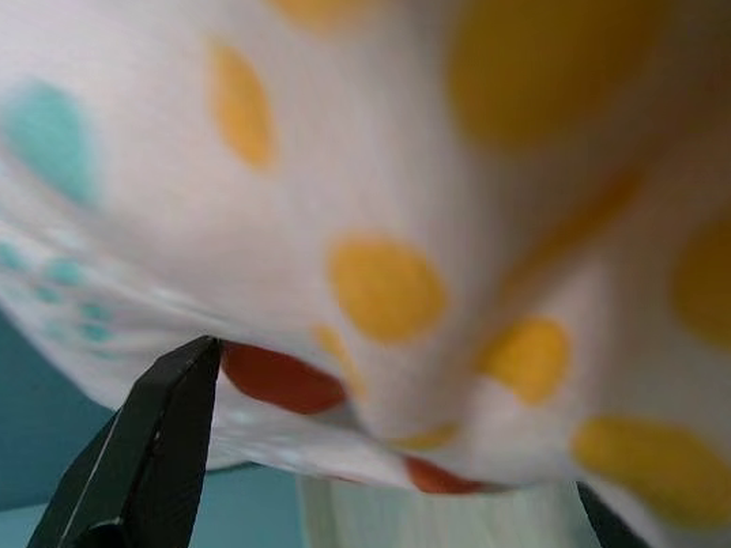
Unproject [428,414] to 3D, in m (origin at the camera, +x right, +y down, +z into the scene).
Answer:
(0.008, 0.017, 0.067)

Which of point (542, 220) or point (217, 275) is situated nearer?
point (542, 220)

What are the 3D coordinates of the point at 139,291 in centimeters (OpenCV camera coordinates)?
(-3.9, 0.3, 9.2)

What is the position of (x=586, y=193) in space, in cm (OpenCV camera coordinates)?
(1.7, -0.6, 4.3)

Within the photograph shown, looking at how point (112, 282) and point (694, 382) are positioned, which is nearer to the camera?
point (694, 382)

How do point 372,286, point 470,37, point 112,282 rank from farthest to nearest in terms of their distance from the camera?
point 112,282
point 372,286
point 470,37

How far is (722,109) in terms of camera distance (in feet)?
0.12

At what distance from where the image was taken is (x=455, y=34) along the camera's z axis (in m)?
0.04

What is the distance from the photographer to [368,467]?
0.12 meters

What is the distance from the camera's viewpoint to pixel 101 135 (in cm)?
6.2

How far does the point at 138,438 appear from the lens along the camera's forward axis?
72 millimetres

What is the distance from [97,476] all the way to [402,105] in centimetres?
5.8

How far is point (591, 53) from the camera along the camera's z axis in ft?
0.12

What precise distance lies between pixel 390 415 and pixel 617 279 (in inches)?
1.39

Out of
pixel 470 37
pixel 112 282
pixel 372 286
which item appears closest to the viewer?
pixel 470 37

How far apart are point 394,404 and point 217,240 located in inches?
1.16

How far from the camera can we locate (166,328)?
105 millimetres

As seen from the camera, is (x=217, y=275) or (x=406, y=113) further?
(x=217, y=275)

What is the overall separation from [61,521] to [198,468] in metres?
0.03

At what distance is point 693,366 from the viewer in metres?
0.04

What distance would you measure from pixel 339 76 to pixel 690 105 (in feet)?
0.08

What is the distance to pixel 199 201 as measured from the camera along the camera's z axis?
2.47 inches
